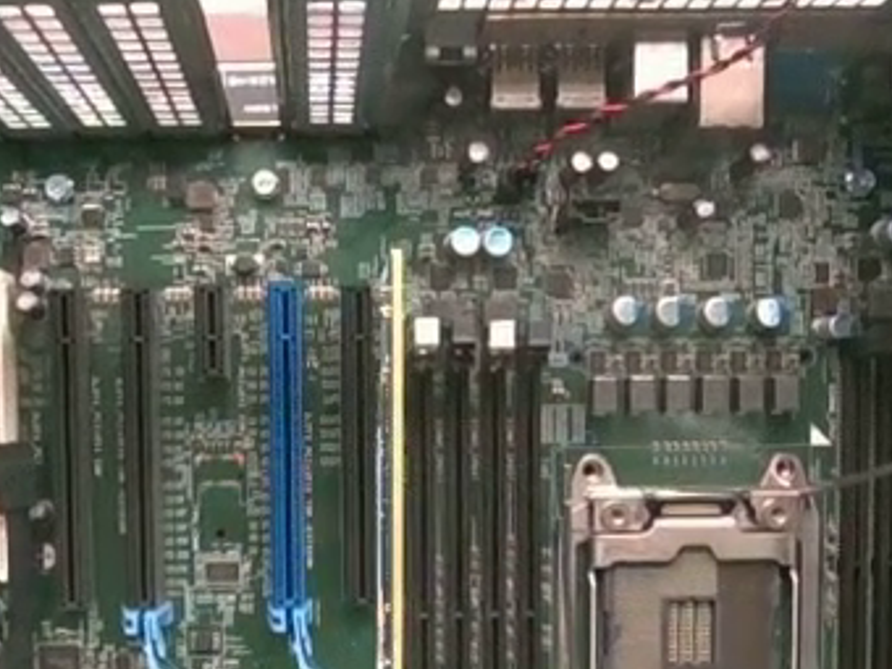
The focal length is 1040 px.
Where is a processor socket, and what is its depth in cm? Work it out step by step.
Location: (691, 628)
Endpoints: (557, 629), (817, 629)
Apparent span = 817 - 557 = 260 px
Actual span ≈ 7.7 cm
Depth = focal length * actual span / apparent span = 1040 * 7.7 / 260 = 30.8 cm
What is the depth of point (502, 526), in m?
0.297
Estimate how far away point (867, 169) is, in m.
0.295
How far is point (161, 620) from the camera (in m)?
0.293
